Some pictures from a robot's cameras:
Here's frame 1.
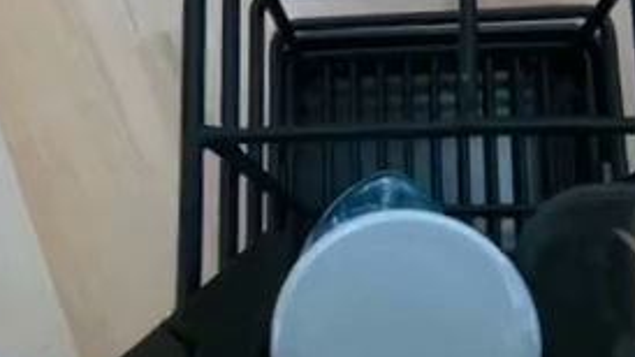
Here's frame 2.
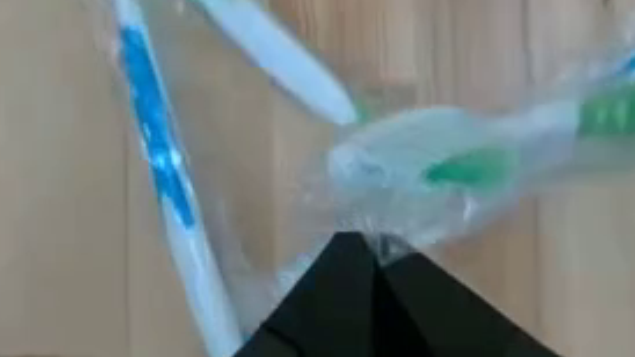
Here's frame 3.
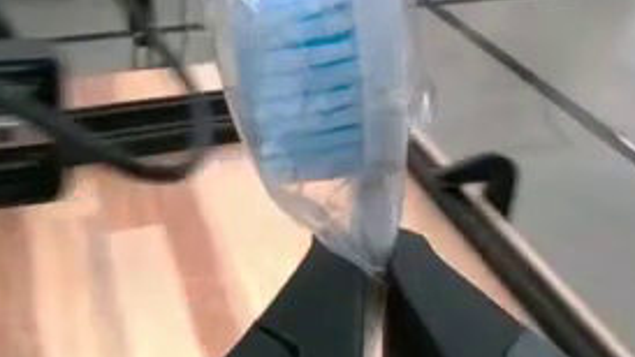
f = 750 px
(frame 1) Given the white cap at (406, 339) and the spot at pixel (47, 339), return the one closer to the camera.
the white cap at (406, 339)
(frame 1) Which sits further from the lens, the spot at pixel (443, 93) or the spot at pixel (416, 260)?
the spot at pixel (443, 93)
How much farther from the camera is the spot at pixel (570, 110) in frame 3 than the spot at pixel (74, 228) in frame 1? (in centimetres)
245.5 cm
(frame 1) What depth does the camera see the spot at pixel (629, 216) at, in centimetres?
around 10.5 cm
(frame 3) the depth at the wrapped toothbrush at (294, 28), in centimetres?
around 9.8 cm
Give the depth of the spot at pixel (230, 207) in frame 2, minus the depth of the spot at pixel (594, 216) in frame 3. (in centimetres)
-191.2 cm
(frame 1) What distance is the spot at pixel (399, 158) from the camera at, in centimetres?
around 18.1 cm
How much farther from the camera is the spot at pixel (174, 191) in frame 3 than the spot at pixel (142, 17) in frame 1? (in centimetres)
43.8 cm
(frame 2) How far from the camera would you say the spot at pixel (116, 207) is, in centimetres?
around 22.4 cm
